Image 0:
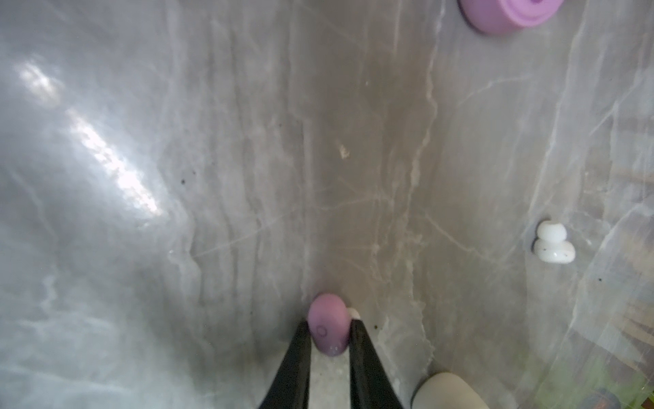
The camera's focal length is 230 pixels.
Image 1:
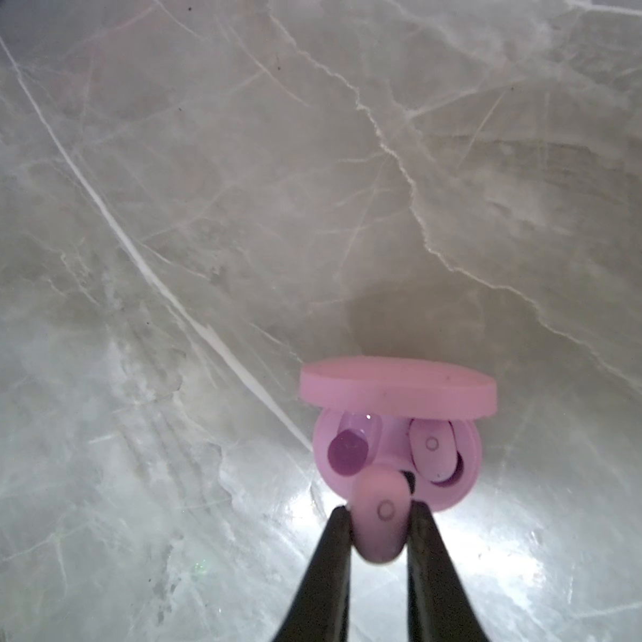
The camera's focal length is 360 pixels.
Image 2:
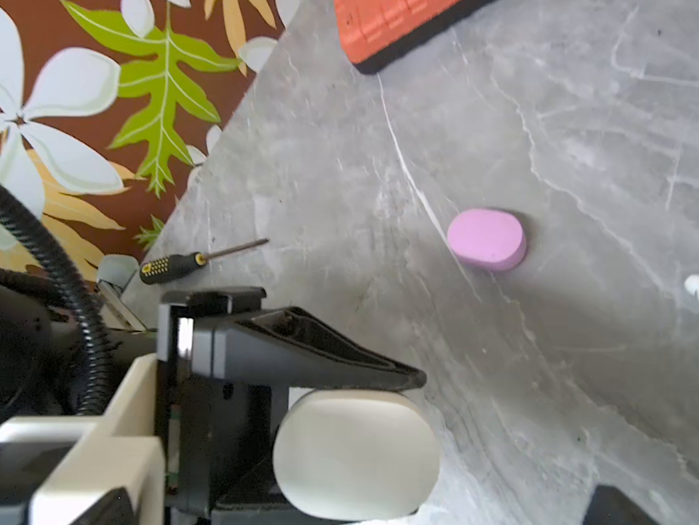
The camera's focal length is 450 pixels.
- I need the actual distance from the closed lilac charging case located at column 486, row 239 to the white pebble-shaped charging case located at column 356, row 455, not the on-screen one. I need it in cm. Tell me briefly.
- They're about 22.2 cm apart.
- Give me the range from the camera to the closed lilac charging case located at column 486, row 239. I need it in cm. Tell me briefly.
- 34.0 cm or so.
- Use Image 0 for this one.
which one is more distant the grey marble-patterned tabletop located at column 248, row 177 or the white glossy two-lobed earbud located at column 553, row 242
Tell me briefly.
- I think the white glossy two-lobed earbud.
